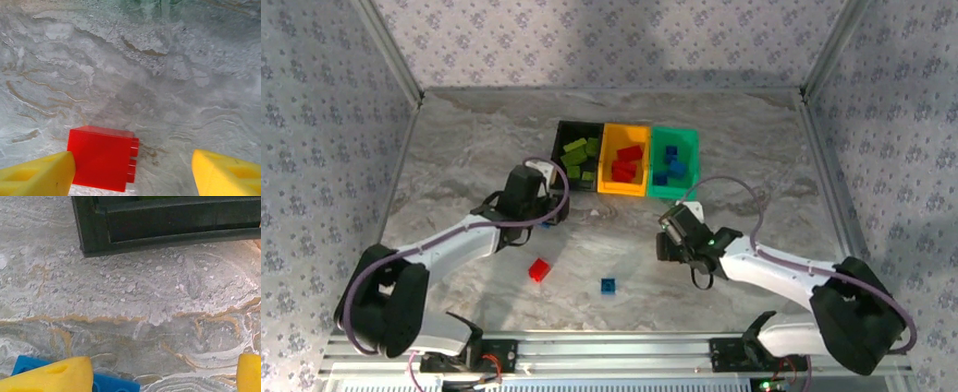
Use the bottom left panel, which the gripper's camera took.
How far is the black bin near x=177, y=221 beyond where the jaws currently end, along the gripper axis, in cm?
7.9

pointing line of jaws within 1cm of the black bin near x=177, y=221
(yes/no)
no

